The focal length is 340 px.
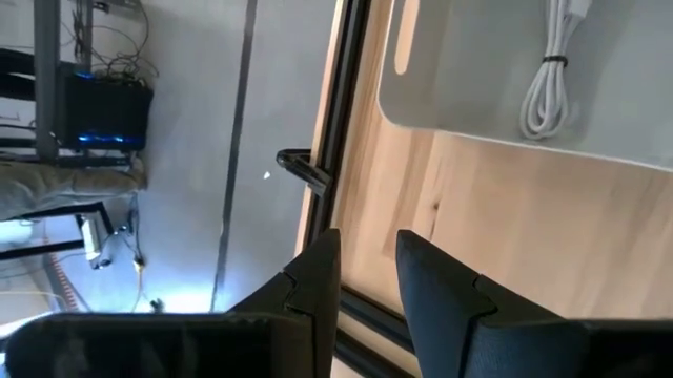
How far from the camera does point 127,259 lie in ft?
9.049

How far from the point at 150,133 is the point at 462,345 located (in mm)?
2755

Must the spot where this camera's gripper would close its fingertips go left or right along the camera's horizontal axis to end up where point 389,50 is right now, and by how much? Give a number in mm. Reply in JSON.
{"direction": "right", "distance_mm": 27}

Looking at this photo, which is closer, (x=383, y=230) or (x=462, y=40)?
(x=462, y=40)

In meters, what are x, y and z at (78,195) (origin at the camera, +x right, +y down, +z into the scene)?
(-1.762, 0.026, 2.279)

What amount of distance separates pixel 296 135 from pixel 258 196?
0.402 metres

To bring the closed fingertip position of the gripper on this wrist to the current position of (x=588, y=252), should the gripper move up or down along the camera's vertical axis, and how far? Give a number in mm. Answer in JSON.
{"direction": "down", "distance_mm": 25}

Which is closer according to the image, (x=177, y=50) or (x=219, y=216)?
(x=219, y=216)

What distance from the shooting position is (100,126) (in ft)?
7.275

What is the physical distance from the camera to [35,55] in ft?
6.768

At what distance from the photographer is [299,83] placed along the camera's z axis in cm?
154.4

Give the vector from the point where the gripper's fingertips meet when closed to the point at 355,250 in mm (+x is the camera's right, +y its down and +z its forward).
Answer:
(8, 44, 258)

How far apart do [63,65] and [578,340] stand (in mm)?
2831

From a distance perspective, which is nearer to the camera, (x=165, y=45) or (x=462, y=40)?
(x=462, y=40)

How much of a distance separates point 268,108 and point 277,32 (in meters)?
0.360

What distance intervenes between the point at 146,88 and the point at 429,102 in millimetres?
2559

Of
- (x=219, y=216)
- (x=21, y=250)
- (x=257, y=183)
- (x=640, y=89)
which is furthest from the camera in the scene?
(x=21, y=250)

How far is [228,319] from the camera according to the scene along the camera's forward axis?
35 mm

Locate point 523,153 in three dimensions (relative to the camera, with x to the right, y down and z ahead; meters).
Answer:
(0.144, -0.030, 0.264)

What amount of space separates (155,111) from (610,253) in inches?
104.56

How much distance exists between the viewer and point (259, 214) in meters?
1.767

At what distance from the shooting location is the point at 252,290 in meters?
1.840

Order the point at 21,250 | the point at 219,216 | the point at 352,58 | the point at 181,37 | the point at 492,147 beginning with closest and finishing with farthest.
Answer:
the point at 492,147
the point at 352,58
the point at 219,216
the point at 181,37
the point at 21,250

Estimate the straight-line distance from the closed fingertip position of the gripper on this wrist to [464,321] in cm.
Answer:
5.2

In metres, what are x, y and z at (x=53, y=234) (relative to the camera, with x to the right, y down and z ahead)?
(-2.460, 0.367, 2.899)

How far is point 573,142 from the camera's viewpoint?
0.239 m

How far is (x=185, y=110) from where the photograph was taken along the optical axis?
2.125m
